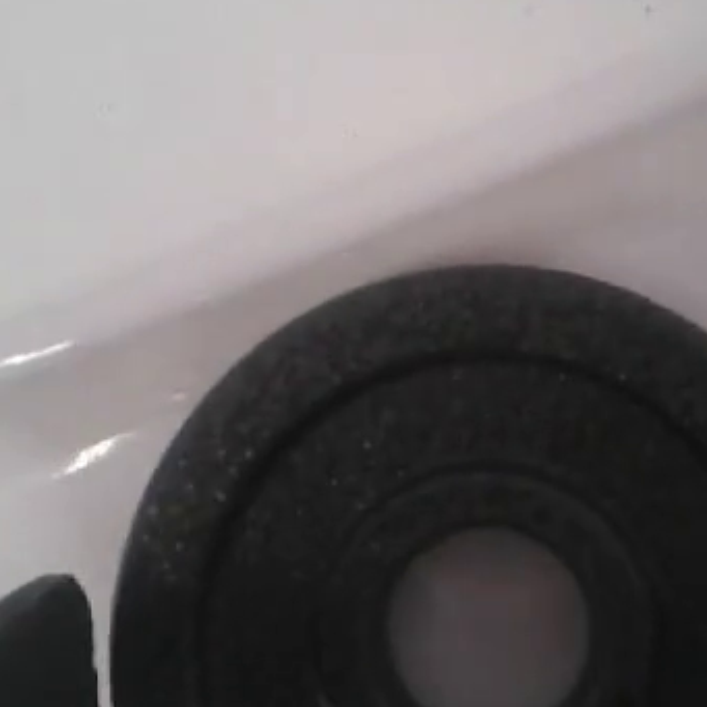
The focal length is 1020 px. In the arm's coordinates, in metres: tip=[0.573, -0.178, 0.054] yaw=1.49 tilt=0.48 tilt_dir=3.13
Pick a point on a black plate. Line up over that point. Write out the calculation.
Black plate: at (498, 388)
Going straight down, the gripper lands at: (488, 636)
Error right in the picture ≈ 0.002 m
Error up in the picture ≈ 0.029 m
Picture right, in the arm's axes = (cos(yaw), sin(yaw)) = (cos(1.49), sin(1.49)) = (0.081, 0.997)
Picture up, in the arm's axes = (-sin(yaw), cos(yaw)) = (-0.997, 0.081)
Move = error right × picture right + error up × picture up = 0.002 × (0.081, 0.997) + 0.029 × (-0.997, 0.081) = (-0.029, 0.004) m
Target = tip + move = (0.573, -0.178) + (-0.029, 0.004) = (0.544, -0.174) m
Distance to move = √((-0.029)² + 0.004²) = 0.029 m
Already lined up (within 0.02 m)? 0.029 ≥ 0.02, so no
